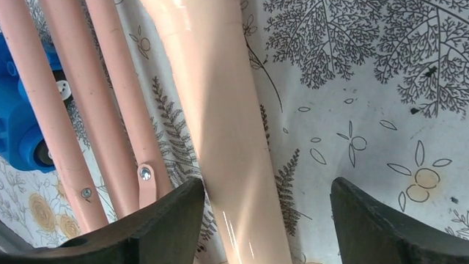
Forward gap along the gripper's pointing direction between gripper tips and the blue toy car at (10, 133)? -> Roughly 2.2 in.
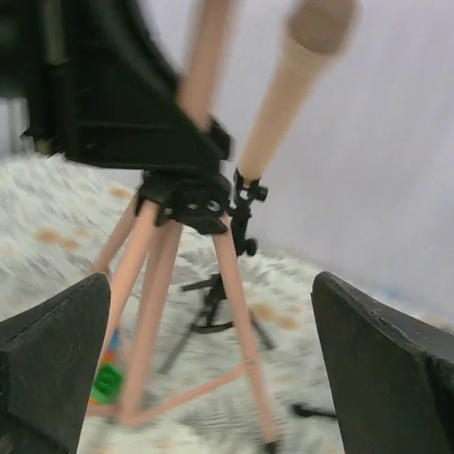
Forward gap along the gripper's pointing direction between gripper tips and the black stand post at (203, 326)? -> Roughly 6.7 in.
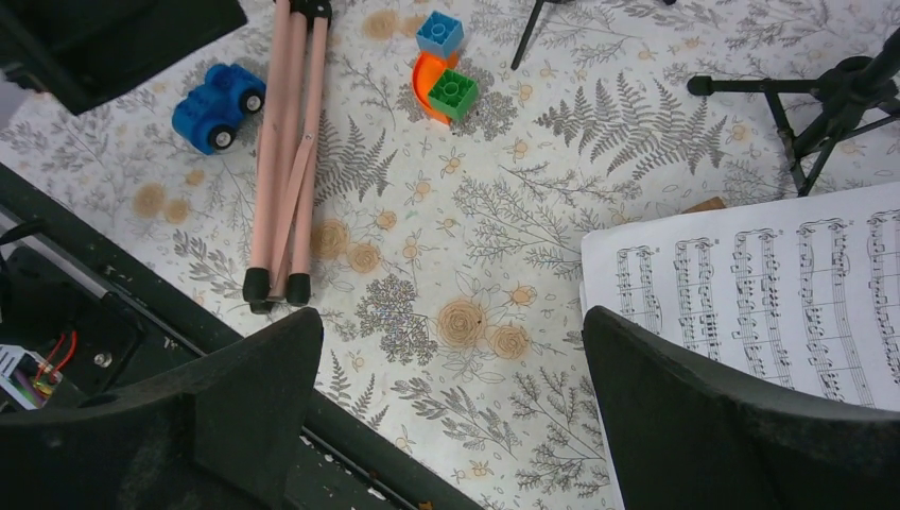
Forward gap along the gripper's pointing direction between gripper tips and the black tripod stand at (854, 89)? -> Roughly 6.8 in.
